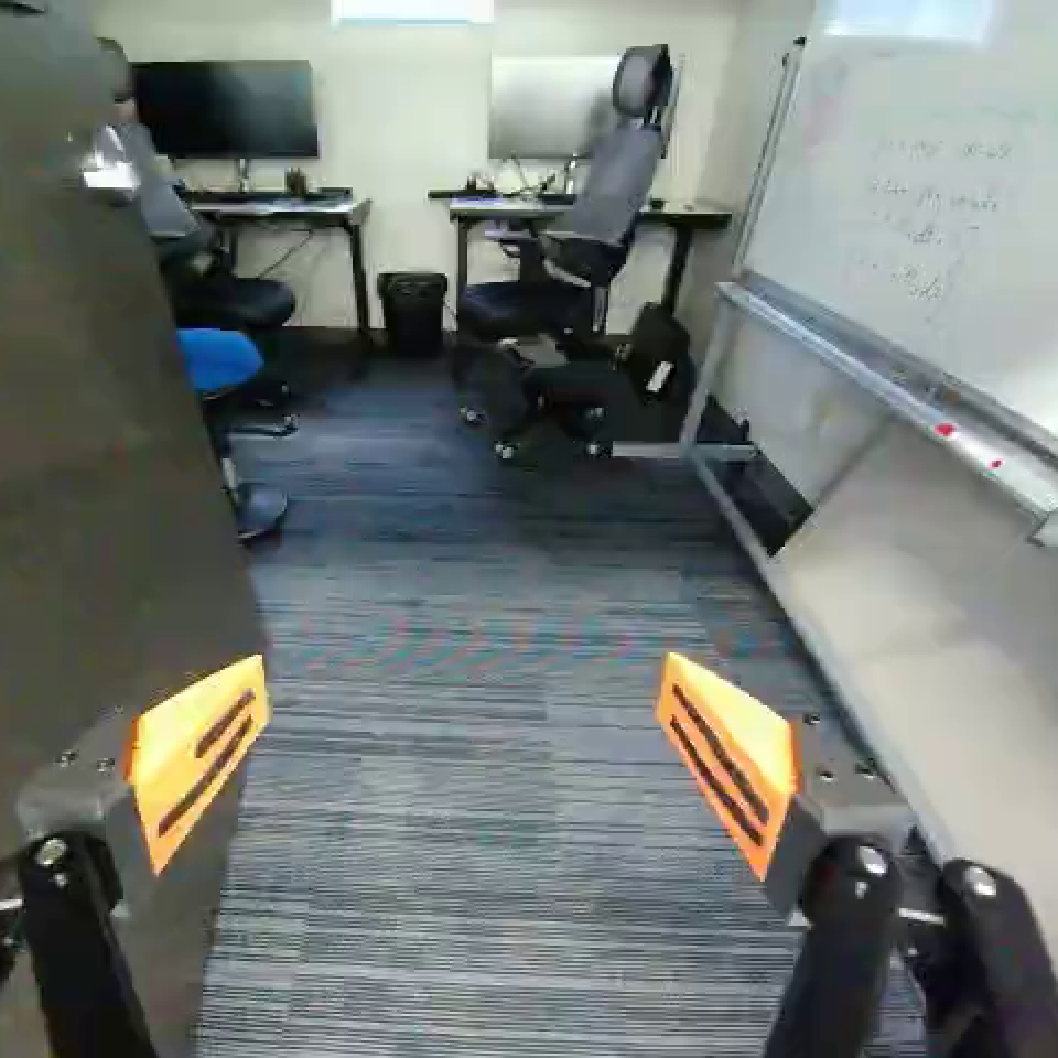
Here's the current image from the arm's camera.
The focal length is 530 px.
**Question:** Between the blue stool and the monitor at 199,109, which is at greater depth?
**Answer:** the monitor

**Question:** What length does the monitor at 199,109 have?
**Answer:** I make the monitor at 199,109 about 0.77 m.

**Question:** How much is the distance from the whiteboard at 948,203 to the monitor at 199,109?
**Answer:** I get 2.82 m.

